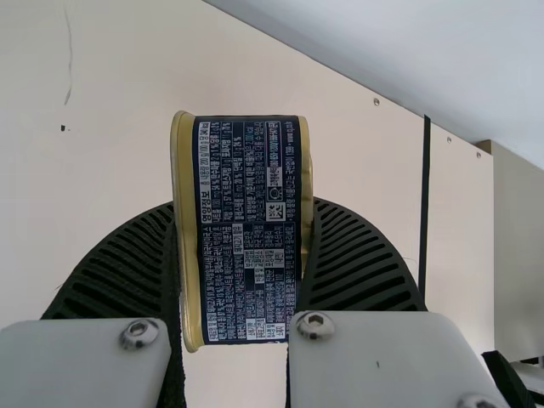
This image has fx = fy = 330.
distance camera pixel x=218, y=131
11.1 centimeters.
Which one is more in the foreground, pixel x=506, y=21 or the can? If something is missing from the image, reply "absent".
The can.
Given pixel x=26, y=123 and pixel x=427, y=133, return the one farther from the camera.
Pixel x=427, y=133.
